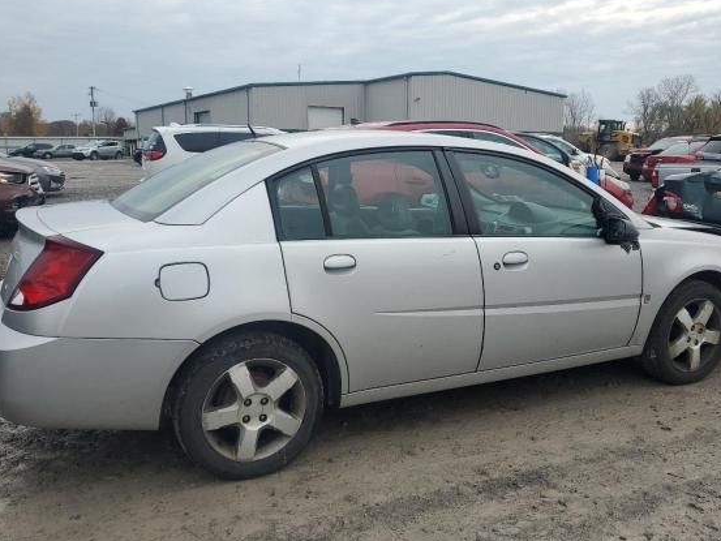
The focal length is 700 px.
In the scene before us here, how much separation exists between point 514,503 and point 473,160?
5.86ft

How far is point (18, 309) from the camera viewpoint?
2.93 m

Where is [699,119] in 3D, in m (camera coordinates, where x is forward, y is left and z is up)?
(59.34, -29.10, 12.99)

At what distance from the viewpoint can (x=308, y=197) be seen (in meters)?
3.33

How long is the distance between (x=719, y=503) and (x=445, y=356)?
4.54 ft

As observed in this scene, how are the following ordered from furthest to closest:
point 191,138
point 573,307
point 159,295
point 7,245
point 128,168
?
point 128,168, point 191,138, point 7,245, point 573,307, point 159,295

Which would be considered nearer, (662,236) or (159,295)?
(159,295)

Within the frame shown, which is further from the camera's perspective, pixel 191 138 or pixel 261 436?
pixel 191 138

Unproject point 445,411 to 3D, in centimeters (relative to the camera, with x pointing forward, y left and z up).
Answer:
(404, -49, -82)

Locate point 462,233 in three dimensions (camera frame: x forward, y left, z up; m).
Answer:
(3.59, -0.53, 0.19)

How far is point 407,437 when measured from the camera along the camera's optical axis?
12.1 feet

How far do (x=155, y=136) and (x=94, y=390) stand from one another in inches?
448

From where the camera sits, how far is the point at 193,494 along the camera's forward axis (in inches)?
123

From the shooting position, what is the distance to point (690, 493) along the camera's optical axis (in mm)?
3088

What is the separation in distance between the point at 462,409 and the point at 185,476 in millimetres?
1624

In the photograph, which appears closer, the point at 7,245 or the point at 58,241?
the point at 58,241

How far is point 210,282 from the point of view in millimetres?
2978

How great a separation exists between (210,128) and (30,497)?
37.3 ft

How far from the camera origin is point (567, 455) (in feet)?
11.4

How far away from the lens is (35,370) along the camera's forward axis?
281 centimetres

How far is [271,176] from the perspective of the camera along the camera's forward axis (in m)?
3.29

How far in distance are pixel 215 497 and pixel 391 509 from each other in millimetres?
783

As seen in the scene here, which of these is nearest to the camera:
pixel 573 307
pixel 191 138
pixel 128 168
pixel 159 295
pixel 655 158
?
pixel 159 295
